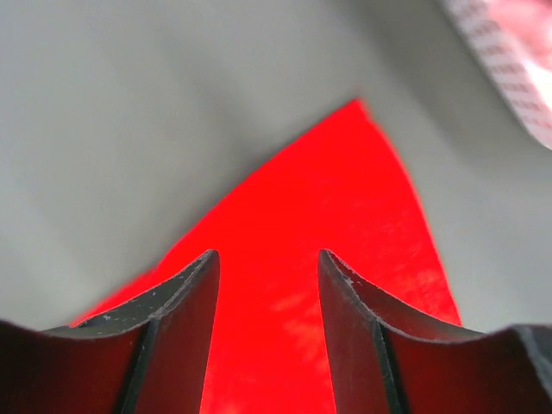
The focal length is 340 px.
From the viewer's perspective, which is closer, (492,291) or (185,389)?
(185,389)

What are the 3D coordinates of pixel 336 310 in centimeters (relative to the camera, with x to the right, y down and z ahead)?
(1.9, 3.1, 10.5)

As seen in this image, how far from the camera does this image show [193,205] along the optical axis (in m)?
0.242

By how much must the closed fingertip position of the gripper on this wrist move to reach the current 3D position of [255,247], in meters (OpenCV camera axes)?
(-0.011, 0.007, 0.092)

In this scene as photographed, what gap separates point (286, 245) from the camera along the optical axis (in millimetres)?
238

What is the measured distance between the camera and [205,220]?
241 millimetres

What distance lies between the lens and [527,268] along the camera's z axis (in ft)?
0.725

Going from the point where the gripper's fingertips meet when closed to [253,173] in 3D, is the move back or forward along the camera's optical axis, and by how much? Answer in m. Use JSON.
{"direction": "forward", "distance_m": 0.082}

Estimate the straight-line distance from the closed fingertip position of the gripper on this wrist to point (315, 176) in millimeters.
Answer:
93

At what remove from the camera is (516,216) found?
215 mm

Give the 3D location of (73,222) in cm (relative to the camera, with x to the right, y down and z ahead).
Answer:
(-15.6, 1.0, 25.8)

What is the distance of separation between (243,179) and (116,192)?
3.80 inches

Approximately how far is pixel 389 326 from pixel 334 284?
1.56 inches

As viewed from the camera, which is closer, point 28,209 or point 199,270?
point 199,270

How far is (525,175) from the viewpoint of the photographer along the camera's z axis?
8.26 inches

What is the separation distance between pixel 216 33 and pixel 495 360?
0.759 feet

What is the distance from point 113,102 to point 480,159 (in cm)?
24.9

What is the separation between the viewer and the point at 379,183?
0.222 meters

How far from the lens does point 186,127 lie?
0.760 ft

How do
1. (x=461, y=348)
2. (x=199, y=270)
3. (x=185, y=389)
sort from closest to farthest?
(x=461, y=348), (x=185, y=389), (x=199, y=270)

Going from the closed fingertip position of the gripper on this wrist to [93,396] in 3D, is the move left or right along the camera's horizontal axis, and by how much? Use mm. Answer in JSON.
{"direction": "left", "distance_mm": 24}

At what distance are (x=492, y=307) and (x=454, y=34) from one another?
0.180 metres

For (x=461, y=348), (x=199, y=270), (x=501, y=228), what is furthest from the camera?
(x=501, y=228)

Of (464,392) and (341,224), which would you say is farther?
(341,224)

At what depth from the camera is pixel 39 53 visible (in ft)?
0.771

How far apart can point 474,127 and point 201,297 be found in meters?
0.196

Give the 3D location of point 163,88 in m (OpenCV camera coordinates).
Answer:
(-0.076, -0.083, 0.229)
